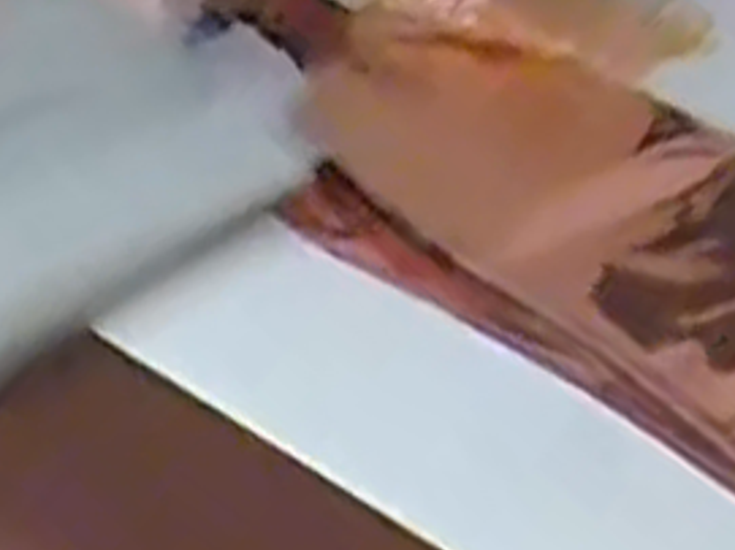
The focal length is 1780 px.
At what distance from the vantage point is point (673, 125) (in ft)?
2.093

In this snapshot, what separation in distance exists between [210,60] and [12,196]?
94 millimetres

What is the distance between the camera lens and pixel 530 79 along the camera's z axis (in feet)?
2.134

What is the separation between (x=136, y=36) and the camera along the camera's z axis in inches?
23.61

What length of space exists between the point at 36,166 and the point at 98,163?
0.020 meters

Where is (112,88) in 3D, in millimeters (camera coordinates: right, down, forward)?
(-83, -61, 581)

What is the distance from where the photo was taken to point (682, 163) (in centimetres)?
61.9

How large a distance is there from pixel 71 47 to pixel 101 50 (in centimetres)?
1.1

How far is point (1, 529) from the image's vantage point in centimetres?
46.5

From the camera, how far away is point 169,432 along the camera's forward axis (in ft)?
1.597

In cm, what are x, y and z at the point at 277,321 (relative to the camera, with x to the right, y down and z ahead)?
(-2.8, 1.5, 56.7)

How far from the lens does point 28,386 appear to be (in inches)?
19.02

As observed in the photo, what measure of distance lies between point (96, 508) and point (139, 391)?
0.039 meters

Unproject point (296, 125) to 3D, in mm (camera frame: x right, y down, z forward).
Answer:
(-23, -49, 586)

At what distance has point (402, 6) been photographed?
2.184 ft

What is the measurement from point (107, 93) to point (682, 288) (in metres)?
0.195

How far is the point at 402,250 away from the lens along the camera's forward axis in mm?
569

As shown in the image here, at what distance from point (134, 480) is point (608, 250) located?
0.204 metres
